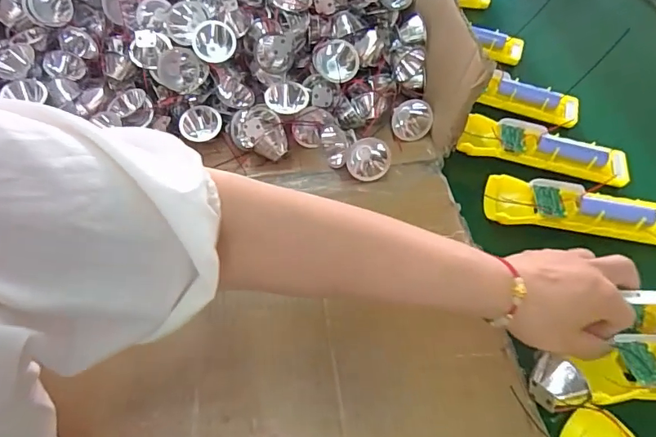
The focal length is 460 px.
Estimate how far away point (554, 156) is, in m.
0.47
